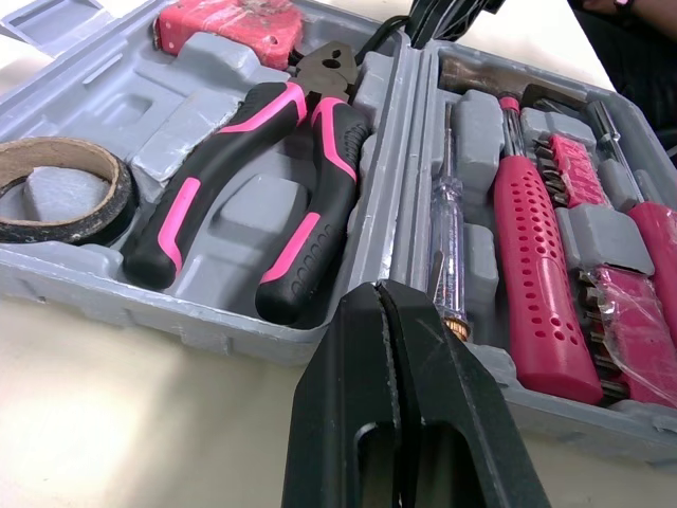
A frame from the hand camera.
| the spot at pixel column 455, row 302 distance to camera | 11.3cm. |
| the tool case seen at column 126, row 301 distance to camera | 9.2cm. |
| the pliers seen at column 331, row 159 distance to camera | 13.6cm. |
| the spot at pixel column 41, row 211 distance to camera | 10.8cm. |
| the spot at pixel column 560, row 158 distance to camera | 17.3cm. |
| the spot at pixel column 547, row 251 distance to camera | 13.0cm. |
